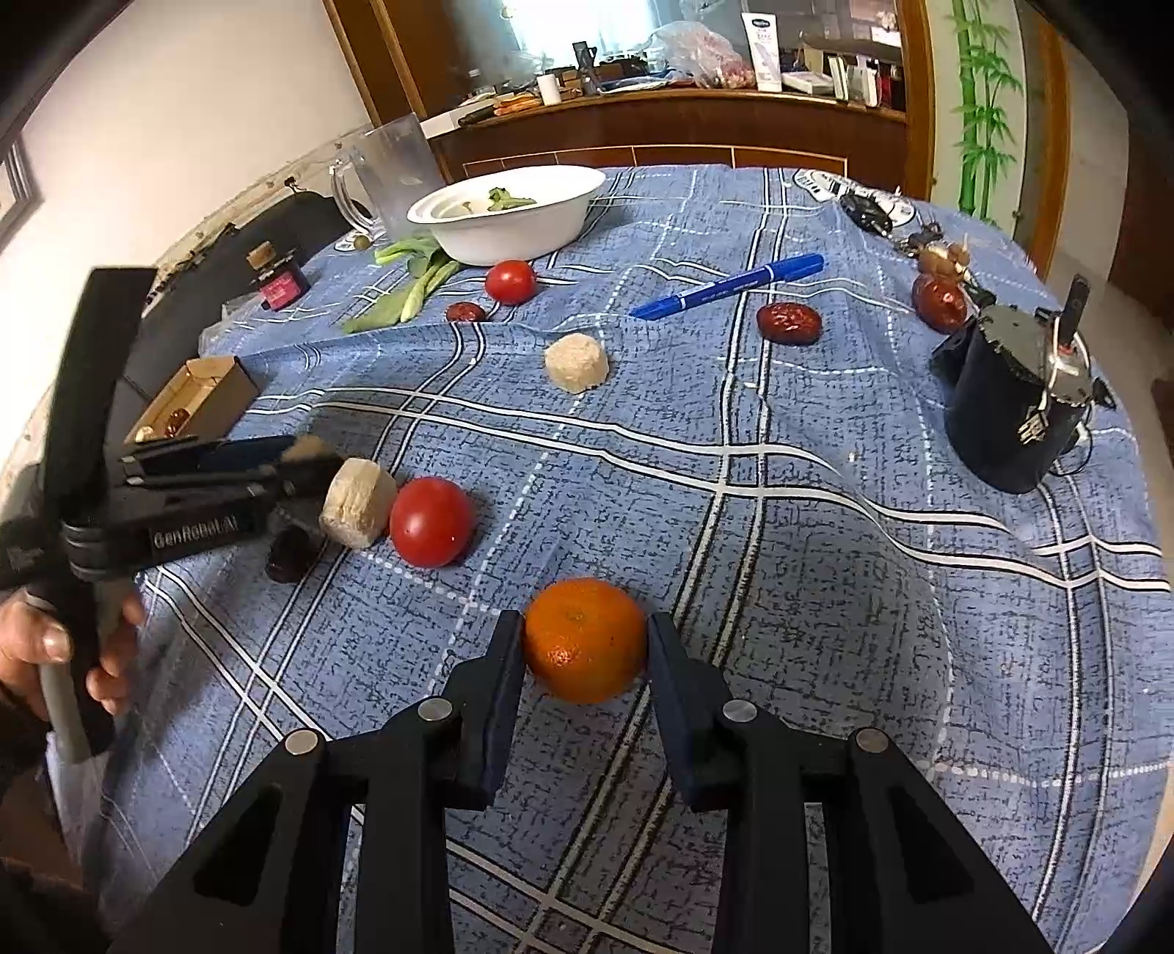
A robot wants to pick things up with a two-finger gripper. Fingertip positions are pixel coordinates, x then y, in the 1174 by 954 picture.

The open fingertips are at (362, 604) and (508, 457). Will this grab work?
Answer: Yes

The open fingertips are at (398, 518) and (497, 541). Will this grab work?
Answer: Yes

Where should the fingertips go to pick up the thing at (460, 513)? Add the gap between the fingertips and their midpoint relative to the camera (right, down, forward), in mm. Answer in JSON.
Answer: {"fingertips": [[389, 585], [495, 487]], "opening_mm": 54, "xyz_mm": [-50, 11, 158]}

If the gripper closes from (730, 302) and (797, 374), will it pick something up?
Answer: No

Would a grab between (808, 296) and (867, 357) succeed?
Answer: No

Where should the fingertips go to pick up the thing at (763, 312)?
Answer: [[722, 322], [853, 335]]

